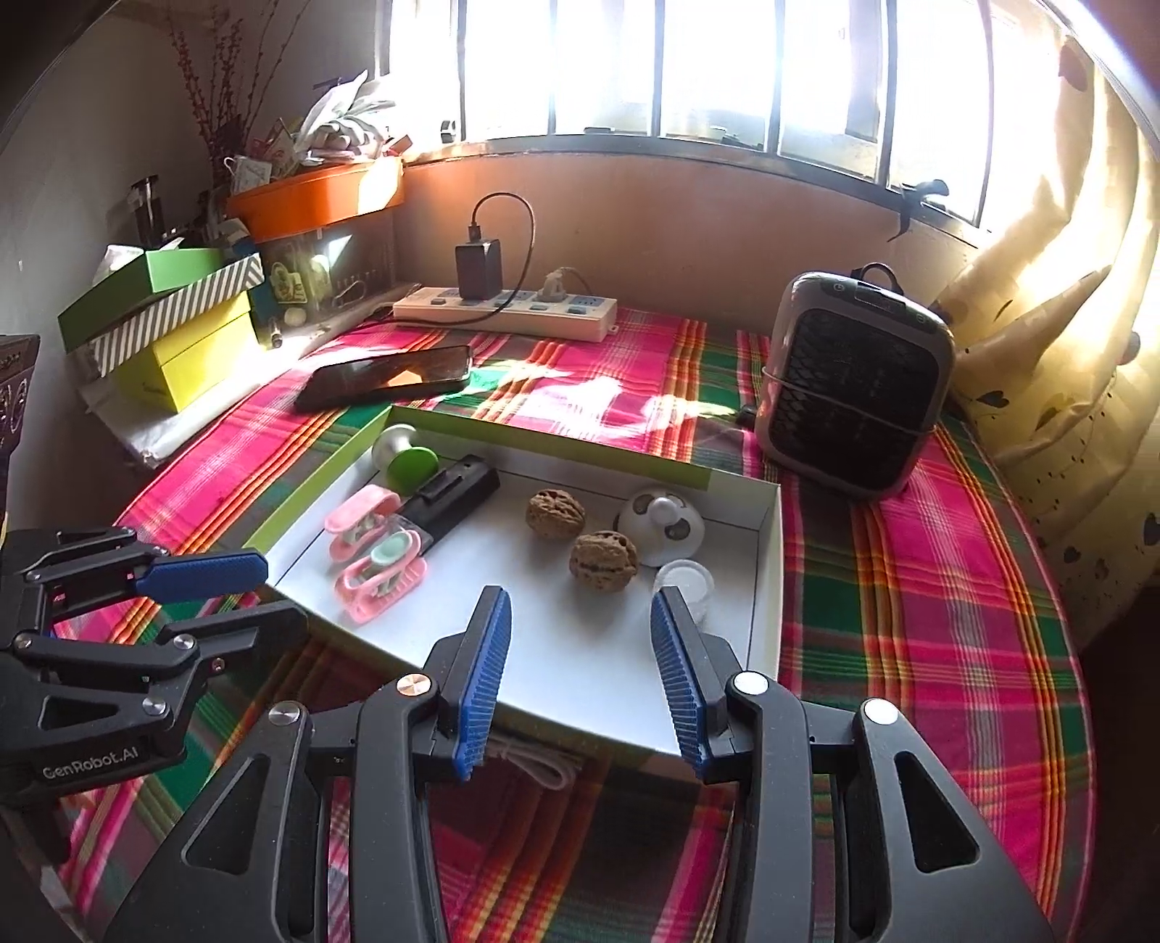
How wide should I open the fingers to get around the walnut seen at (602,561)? 31 mm
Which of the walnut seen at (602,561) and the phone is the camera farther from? the phone
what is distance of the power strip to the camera 416 mm
